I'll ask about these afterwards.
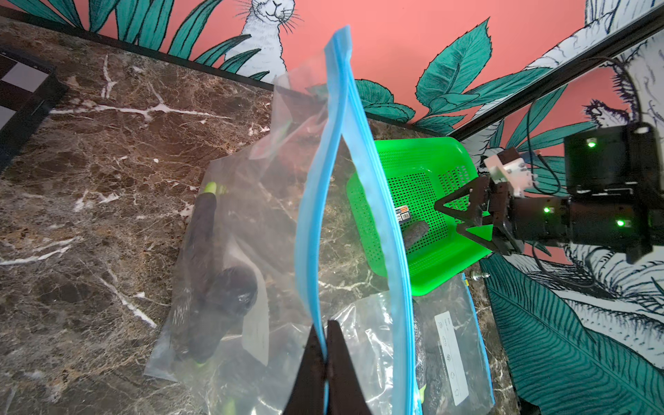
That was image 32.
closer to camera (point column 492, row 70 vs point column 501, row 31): Point column 501, row 31
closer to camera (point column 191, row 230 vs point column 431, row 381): Point column 191, row 230
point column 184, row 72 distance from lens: 40 centimetres
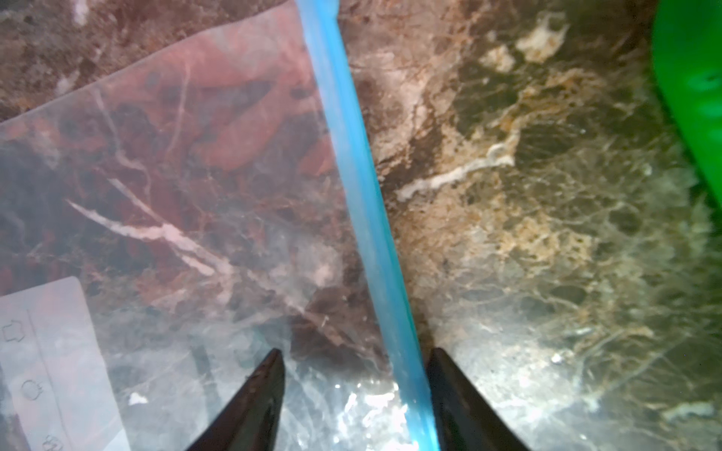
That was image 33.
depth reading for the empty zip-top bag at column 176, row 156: 10 centimetres
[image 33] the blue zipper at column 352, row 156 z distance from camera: 9 centimetres
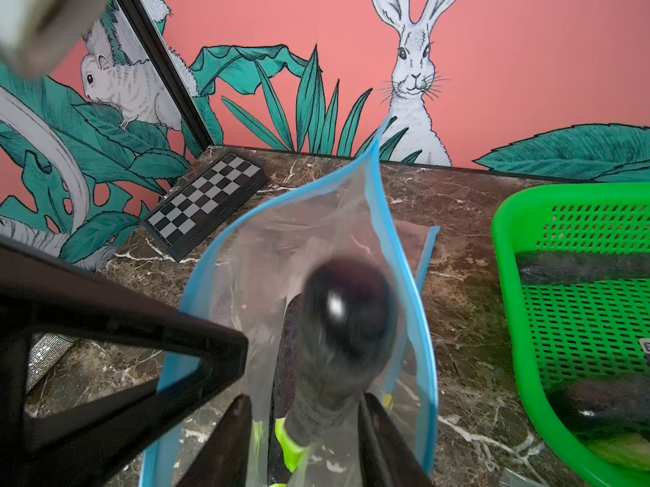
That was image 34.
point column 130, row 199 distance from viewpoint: 59 centimetres
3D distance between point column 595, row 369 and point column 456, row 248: 18 centimetres
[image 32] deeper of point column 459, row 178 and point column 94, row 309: Point column 459, row 178
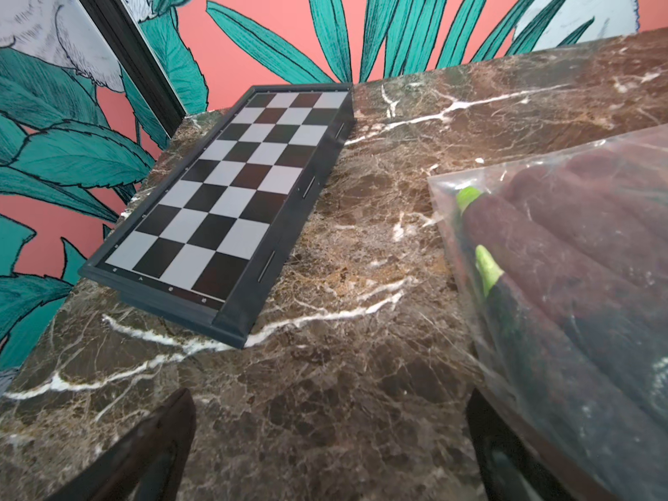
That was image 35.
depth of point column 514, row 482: 8 centimetres
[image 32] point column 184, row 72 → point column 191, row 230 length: 26 centimetres
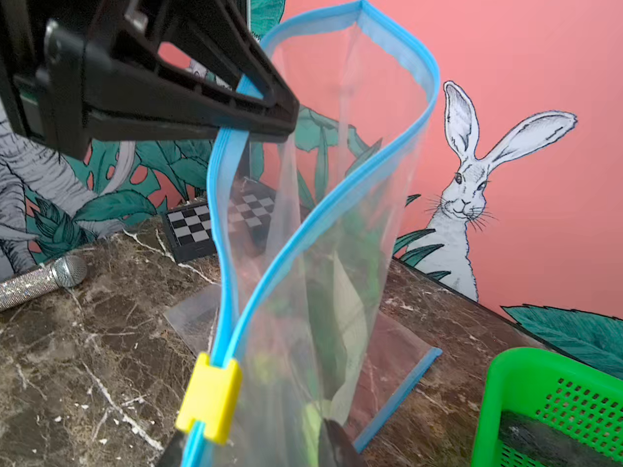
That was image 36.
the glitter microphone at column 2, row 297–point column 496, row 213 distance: 78 centimetres
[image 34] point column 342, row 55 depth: 47 centimetres
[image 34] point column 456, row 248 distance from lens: 41 centimetres
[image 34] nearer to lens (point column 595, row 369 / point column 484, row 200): Point column 595, row 369
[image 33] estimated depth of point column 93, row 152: 10 centimetres
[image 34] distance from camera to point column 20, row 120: 41 centimetres
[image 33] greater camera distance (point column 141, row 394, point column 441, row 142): Point column 141, row 394
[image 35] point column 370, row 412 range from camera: 15 centimetres
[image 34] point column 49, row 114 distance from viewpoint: 44 centimetres
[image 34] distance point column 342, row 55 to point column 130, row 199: 53 centimetres
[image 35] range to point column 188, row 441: 9 centimetres
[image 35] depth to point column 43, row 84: 28 centimetres
